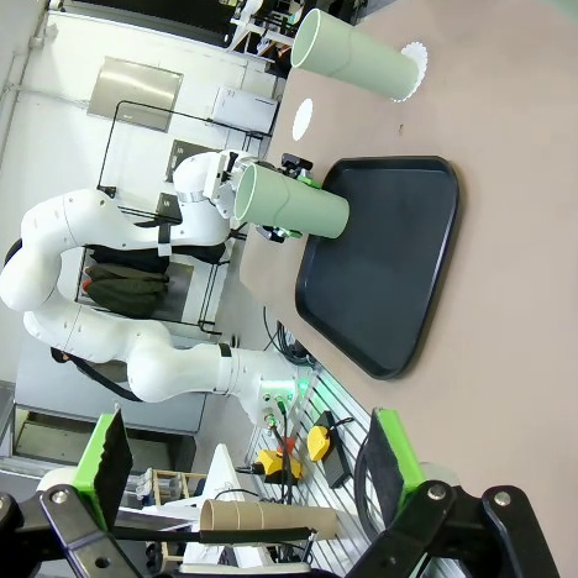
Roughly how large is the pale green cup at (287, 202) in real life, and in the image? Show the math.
Physical size ≈ 17.3 cm
Edge pixels: (237, 189), (347, 219)
Size in the image = √((347 - 237)² + (219 - 189)²) = 114 px
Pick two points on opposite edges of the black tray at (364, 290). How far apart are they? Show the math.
Physical size ≈ 26.4 cm
Edge pixels: (347, 354), (402, 156)
Size in the image = √((402 - 347)² + (354 - 156)²) = 205 px
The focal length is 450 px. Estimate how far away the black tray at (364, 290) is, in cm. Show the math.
Distance from the camera = focal length × physical size / size in the image = 450 × 26.4 / 205 = 58.0 cm
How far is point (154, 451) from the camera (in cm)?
461.5
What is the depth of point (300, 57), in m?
0.542
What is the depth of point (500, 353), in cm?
34.4
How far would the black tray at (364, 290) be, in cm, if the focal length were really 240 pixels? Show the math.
Distance from the camera = focal length × physical size / size in the image = 240 × 26.4 / 205 = 30.9 cm
